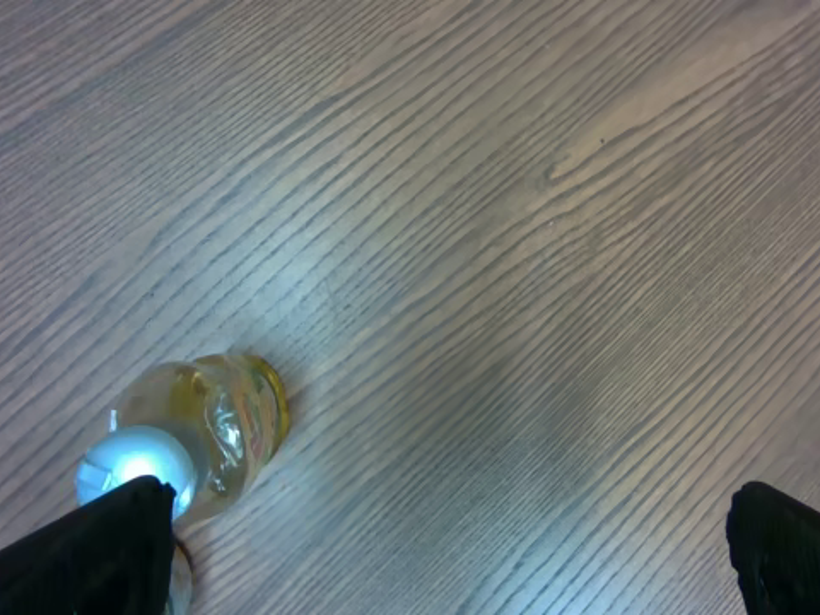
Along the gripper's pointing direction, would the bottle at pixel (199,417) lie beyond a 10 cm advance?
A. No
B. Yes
A. No
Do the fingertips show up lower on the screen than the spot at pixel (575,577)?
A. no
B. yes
A. no
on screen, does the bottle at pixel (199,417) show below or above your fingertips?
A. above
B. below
A. above
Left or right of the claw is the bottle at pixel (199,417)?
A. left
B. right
A. left
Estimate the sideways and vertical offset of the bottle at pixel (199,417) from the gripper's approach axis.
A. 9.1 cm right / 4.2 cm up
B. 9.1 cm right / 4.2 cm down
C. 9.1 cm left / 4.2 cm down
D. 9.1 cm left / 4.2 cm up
C. 9.1 cm left / 4.2 cm down
